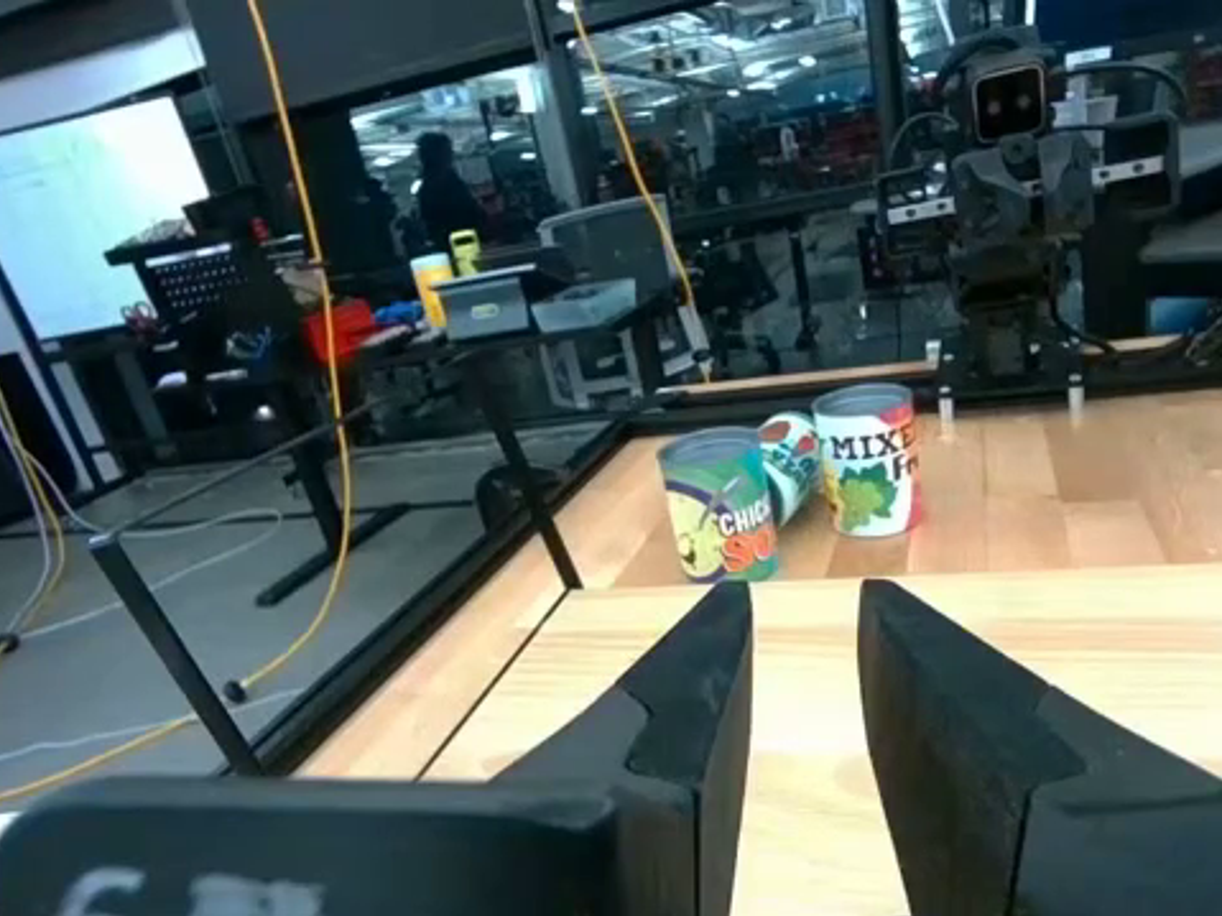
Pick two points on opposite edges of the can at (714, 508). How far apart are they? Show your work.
Actual span ~ 6.0 cm
Edge pixels: (672, 516), (770, 498)
Apparent span = sqrt((770 - 672)**2 + (516 - 498)**2) = 100 px
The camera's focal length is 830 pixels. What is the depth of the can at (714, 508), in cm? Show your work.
Depth = focal length * actual span / apparent span = 830 * 6.0 / 100 = 49.8 cm
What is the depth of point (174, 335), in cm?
231.2
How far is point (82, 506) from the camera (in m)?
3.994
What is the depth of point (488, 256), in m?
2.345
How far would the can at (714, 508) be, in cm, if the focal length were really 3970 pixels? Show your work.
Depth = focal length * actual span / apparent span = 3970 * 6.0 / 100 = 238.2 cm
